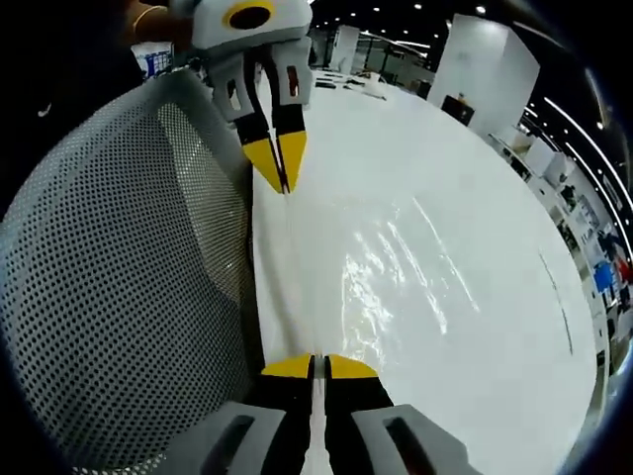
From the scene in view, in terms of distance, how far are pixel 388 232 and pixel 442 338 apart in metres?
0.124

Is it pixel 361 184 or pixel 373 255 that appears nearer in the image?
pixel 373 255

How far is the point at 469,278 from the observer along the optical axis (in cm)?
19.7

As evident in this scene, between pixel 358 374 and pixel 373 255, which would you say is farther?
pixel 373 255

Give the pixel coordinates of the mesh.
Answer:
[214,267]

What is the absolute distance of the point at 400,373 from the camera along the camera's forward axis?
13.4 cm

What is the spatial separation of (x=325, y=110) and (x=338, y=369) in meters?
0.531

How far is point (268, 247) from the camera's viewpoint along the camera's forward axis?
0.182m

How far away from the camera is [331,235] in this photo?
20.0 centimetres

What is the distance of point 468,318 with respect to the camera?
16.8 cm

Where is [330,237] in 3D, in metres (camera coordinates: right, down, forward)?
(0.013, -0.015, 0.199)

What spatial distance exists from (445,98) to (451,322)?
292.4 centimetres

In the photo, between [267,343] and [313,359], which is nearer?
[313,359]

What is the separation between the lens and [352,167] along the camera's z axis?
27.7 centimetres

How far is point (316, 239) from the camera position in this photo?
19.4 cm

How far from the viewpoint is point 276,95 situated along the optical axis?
11.3 cm

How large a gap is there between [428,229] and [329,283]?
0.492 feet

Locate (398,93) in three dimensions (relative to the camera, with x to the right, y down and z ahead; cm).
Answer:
(50.0, -99.0, 94.4)
